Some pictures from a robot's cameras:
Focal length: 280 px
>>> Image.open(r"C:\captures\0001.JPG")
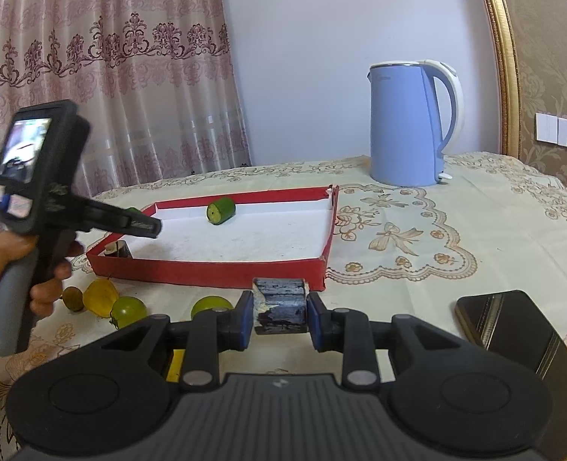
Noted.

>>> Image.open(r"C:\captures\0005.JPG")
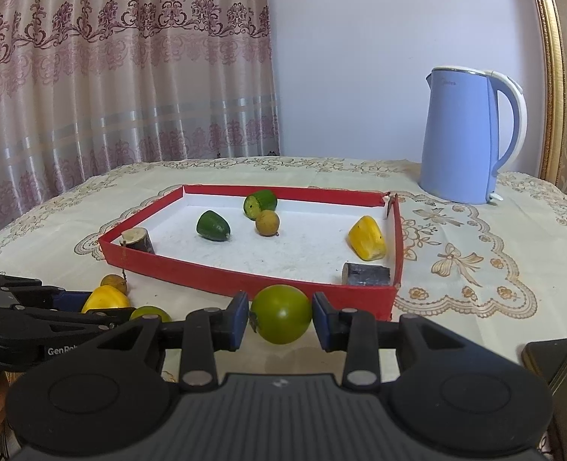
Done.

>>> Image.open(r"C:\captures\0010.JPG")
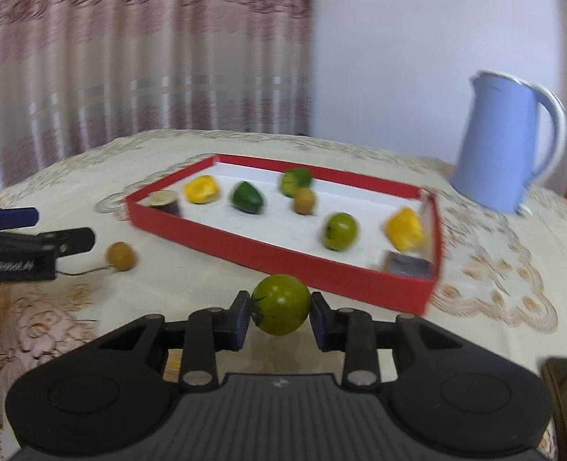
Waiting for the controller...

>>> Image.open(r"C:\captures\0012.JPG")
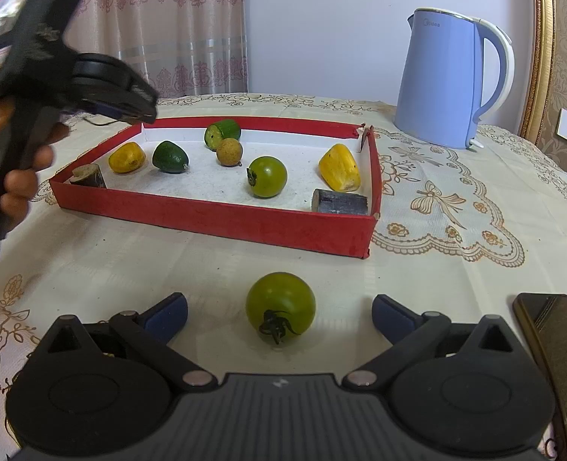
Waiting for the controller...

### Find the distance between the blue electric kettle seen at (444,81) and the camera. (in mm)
337

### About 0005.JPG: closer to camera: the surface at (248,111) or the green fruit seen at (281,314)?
green fruit seen at (281,314)

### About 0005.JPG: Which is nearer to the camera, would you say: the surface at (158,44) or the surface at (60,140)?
surface at (60,140)

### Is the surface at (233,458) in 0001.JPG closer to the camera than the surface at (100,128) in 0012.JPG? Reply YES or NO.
YES.

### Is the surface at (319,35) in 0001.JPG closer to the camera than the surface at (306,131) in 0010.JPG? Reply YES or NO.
YES.

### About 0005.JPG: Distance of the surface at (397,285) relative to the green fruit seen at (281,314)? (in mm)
103

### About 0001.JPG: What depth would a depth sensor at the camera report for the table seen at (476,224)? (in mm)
310

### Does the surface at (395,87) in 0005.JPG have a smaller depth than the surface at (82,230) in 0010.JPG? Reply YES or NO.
NO.

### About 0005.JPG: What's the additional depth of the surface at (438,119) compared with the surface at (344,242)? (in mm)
91

